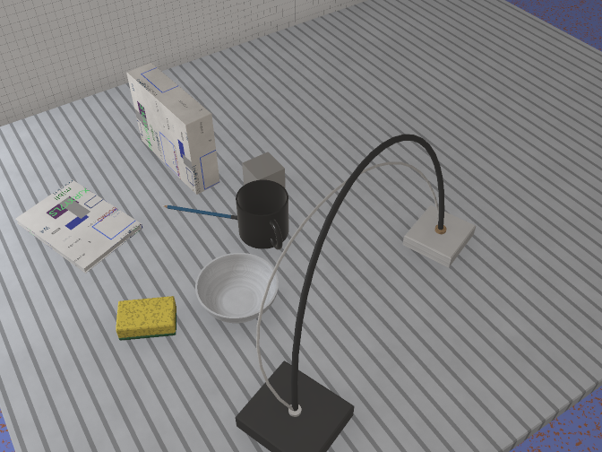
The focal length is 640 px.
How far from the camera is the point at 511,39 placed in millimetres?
1589

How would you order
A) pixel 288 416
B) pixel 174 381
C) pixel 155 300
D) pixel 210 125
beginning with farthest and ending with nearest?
pixel 210 125, pixel 155 300, pixel 174 381, pixel 288 416

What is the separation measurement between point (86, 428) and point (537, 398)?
637 millimetres

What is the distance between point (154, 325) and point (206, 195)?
1.057ft

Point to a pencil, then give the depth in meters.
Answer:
(201, 212), 1.167 meters

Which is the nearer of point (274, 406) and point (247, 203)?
point (274, 406)

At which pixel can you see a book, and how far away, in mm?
(79, 225), 1133 mm

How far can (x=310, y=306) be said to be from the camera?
1029mm

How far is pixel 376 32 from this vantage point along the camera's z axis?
5.301ft

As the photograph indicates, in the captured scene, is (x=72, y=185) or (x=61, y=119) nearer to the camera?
(x=72, y=185)

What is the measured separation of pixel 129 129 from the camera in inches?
52.98

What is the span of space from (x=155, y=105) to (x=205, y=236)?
25.9 cm

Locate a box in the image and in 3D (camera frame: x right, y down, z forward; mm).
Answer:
(175, 127), at (-225, -176, 1132)

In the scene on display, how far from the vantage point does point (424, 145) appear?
0.95m

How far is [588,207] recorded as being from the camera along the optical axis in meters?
1.19

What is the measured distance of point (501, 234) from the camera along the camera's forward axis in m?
1.14

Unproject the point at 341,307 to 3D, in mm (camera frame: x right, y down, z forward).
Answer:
(65, 130, 1029)

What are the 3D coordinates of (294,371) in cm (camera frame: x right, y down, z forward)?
(-0.9, 19.2, 84.1)

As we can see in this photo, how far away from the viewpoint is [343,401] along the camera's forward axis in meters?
0.88

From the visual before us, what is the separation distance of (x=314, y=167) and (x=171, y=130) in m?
0.29

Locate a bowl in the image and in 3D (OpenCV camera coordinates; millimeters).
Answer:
[236, 287], at (-107, 101, 1049)
